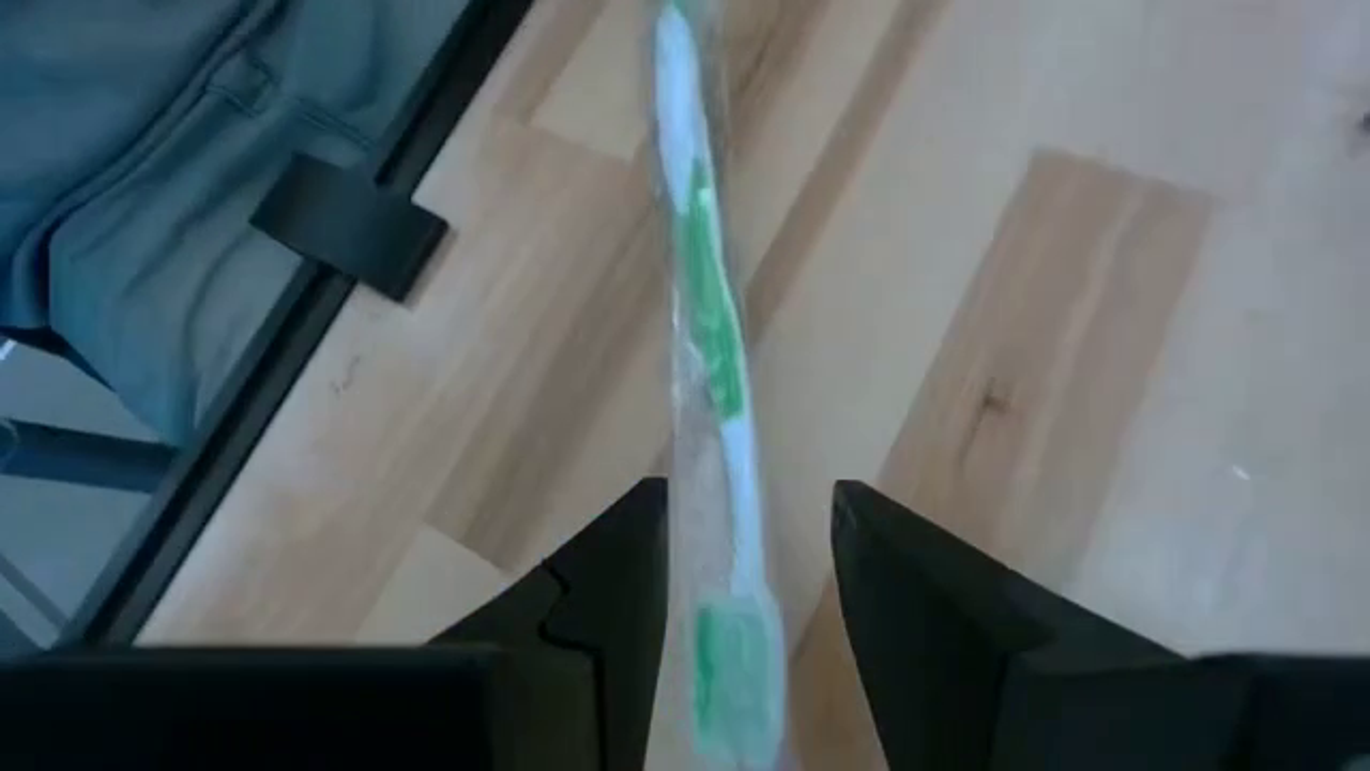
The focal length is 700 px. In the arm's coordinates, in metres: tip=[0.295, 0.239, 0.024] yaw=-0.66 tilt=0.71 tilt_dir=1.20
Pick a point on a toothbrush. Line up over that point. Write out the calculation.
Toothbrush: pixel (739, 641)
Where the gripper would land: (778, 530)
Gap right in the image ≈ -0.008 m
Gap up in the image ≈ -0.021 m
Image right, in the arm's axes = (cos(yaw), sin(yaw)) = (cos(-0.66), sin(-0.66)) = (0.790, -0.613)
Image up, in the arm's axes = (-sin(yaw), cos(yaw)) = (0.613, 0.790)
Move = gap right × image right + gap up × image up = -0.008 × (0.790, -0.613) + (-0.021) × (0.613, 0.790) = (-0.019, -0.012) m
Target = tip + move = (0.295, 0.239) + (-0.019, -0.012) = (0.276, 0.227) m
Length of the move = √((-0.019)² + (-0.012)²) = 0.022 m
Already lined up (within 0.02 m)? 0.022 ≥ 0.02, so no
